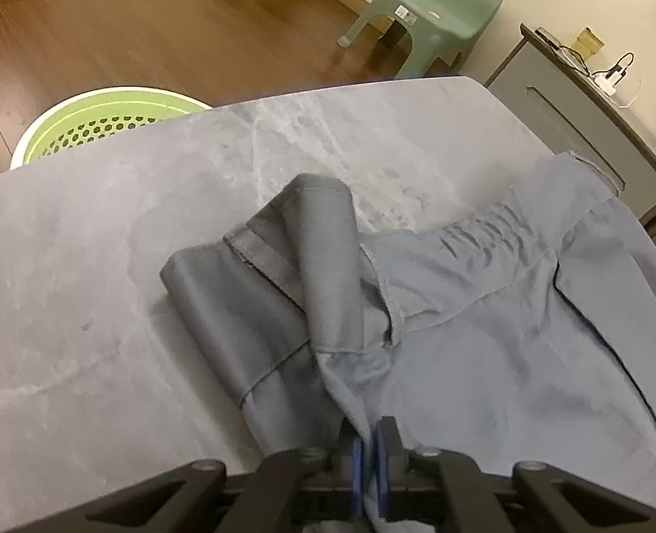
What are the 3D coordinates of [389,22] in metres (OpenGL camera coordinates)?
(0.222, 0.974, -1.716)

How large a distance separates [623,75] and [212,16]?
128.9cm

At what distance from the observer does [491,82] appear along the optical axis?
53.26 inches

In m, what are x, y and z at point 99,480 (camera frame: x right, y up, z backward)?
(-0.071, -0.062, -0.124)

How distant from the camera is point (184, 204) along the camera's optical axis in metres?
0.21

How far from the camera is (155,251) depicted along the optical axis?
0.18 metres

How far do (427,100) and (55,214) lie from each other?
1.057 ft

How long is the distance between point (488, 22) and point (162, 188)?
1650 mm

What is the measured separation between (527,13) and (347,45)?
0.66m

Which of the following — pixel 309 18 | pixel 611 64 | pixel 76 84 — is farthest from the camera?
pixel 309 18

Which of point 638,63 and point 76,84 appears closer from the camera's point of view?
point 76,84

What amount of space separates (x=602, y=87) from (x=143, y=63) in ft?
4.20

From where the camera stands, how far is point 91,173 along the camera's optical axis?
0.19 meters

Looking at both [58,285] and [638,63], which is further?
[638,63]

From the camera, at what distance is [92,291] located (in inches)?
6.32

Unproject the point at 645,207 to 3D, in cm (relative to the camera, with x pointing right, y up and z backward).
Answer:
(90.8, 20.0, -116.5)

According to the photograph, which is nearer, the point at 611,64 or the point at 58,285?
the point at 58,285

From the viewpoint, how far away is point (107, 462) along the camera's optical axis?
0.13 metres

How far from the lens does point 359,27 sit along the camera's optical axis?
1502 millimetres

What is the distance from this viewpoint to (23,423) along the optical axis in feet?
0.40

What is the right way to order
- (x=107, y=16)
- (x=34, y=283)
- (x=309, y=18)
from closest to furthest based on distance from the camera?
(x=34, y=283) < (x=107, y=16) < (x=309, y=18)

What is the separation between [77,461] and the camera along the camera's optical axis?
124 millimetres

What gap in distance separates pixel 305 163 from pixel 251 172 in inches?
1.38
